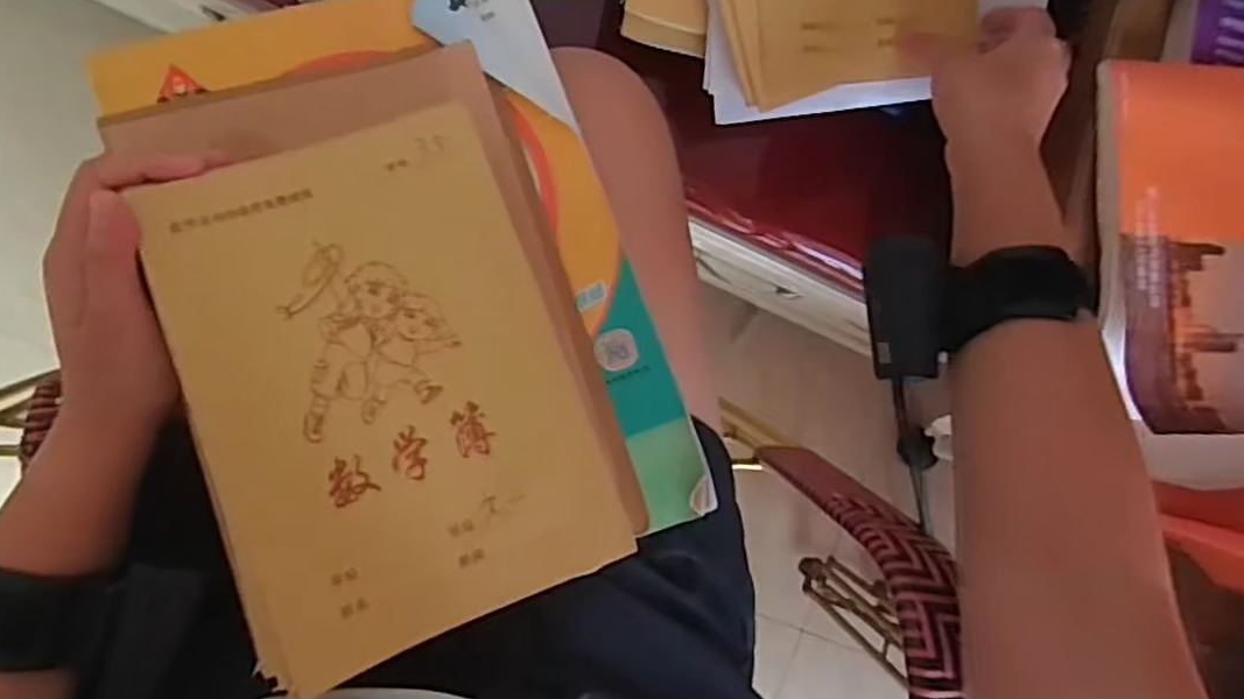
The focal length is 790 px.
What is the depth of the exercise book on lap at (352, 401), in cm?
32.8
